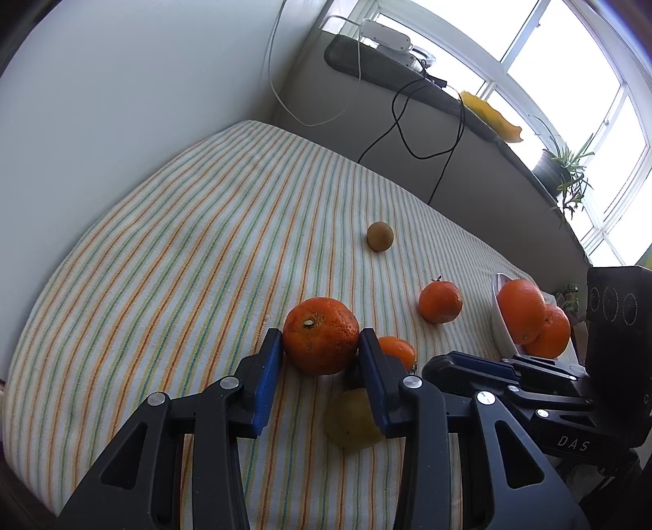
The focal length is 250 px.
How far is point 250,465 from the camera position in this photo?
0.263ft

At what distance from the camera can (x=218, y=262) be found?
0.458ft

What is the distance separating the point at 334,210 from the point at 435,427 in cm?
20.4

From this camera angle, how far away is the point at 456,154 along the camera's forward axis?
45.5 centimetres

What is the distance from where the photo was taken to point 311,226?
20.0cm

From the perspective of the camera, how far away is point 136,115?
112 mm

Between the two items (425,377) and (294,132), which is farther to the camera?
(294,132)

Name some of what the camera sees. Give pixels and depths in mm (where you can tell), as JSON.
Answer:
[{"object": "small orange fruit", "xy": [397, 350]}, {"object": "striped cloth", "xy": [212, 228], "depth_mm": 152}, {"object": "yellow-green fruit", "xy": [350, 420], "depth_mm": 94}, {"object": "large tangerine", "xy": [320, 340], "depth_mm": 107}]

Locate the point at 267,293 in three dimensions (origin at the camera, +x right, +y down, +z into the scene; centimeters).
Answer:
(-3.1, 1.4, 14.2)

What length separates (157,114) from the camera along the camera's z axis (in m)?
0.134

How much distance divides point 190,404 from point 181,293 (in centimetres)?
6.7

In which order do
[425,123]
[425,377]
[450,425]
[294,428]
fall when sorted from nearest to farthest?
[450,425] → [294,428] → [425,377] → [425,123]

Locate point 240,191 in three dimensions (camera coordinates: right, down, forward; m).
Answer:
(-0.066, -0.064, 0.191)

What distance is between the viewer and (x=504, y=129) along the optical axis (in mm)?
398

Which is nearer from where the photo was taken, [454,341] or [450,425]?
[450,425]

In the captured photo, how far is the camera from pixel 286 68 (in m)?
0.348

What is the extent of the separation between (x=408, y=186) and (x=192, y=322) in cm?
54.5

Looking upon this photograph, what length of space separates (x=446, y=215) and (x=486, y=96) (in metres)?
0.942
